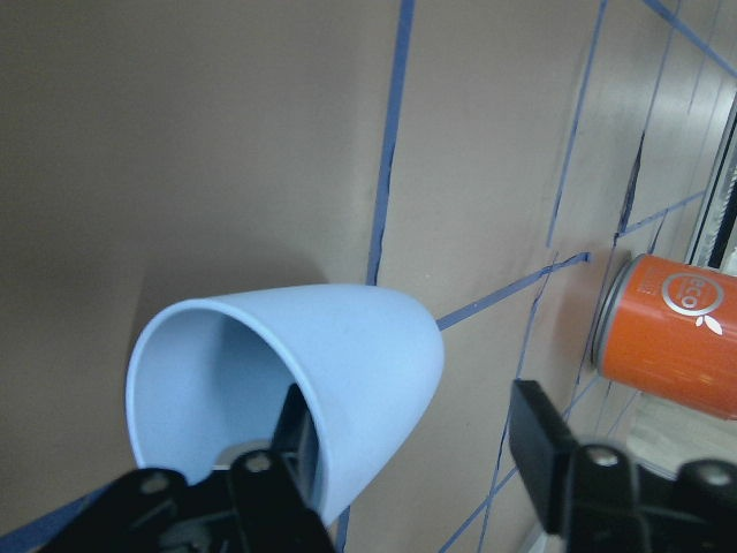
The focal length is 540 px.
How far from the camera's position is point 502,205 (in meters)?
0.36

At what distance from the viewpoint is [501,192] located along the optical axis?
35.3 cm

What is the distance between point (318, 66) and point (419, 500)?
1.071 feet

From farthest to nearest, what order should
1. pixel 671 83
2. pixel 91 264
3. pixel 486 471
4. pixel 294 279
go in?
pixel 671 83, pixel 486 471, pixel 294 279, pixel 91 264

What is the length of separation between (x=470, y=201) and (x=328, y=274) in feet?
0.40

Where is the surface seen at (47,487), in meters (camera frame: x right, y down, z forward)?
(-0.100, 0.065, 0.162)

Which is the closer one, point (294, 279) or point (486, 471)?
point (294, 279)

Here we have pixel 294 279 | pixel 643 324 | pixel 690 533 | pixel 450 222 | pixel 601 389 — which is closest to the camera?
pixel 690 533

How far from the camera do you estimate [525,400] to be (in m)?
0.14

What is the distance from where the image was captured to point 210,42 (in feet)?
0.52

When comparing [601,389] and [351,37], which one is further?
[601,389]

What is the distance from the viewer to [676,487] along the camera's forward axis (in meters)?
0.10

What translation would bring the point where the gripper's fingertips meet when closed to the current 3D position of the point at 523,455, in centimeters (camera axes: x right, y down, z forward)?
(2.3, 0.5, -3.0)

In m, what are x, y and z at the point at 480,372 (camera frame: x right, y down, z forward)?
(0.080, 0.077, 0.423)

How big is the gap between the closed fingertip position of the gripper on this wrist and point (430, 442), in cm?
24.3

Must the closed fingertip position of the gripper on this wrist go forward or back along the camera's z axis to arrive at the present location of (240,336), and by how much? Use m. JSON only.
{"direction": "forward", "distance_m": 0.027}

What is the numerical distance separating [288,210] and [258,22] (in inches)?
2.59

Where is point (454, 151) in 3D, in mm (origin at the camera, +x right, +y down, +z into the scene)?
(41, -66, 290)

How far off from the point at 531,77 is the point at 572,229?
202mm

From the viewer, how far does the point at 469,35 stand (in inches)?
10.48

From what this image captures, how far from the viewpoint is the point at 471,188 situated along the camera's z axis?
31.8 cm

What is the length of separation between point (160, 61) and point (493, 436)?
0.44 meters

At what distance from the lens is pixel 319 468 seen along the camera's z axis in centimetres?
11.6

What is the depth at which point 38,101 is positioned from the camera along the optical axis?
12.9 cm

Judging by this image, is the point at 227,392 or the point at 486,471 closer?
the point at 227,392

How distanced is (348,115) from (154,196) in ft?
0.29

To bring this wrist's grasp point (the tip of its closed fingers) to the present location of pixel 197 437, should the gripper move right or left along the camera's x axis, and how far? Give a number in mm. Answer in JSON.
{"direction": "left", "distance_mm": 71}
